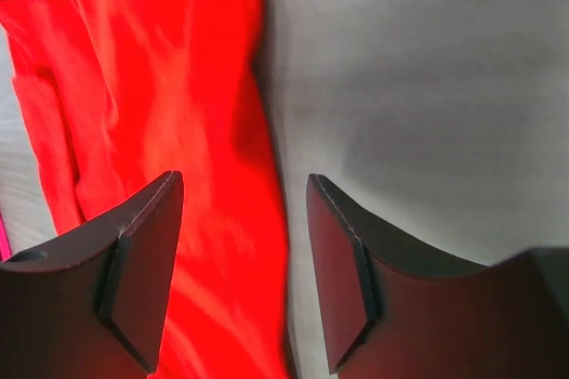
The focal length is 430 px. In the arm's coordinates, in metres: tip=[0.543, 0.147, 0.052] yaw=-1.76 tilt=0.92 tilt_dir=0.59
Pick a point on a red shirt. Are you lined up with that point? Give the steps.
Red shirt: pixel (173, 64)
Where the gripper would land if lowered vertically: (291, 159)
Error right in the picture ≈ -0.045 m
Error up in the picture ≈ 0.035 m
Picture right, in the arm's axes = (cos(yaw), sin(yaw)) = (cos(-1.76), sin(-1.76)) = (-0.188, -0.982)
Picture up, in the arm's axes = (-sin(yaw), cos(yaw)) = (0.982, -0.188)
Move = error right · picture right + error up · picture up = -0.045 · (-0.188, -0.982) + 0.035 · (0.982, -0.188) = (0.043, 0.038) m
New position = tip + move = (0.543, 0.147) + (0.043, 0.038) = (0.586, 0.185) m
Distance to move = √(0.043² + 0.038²) = 0.057 m
Lined up (within 0.02 m)? 0.057 ≥ 0.02, so no
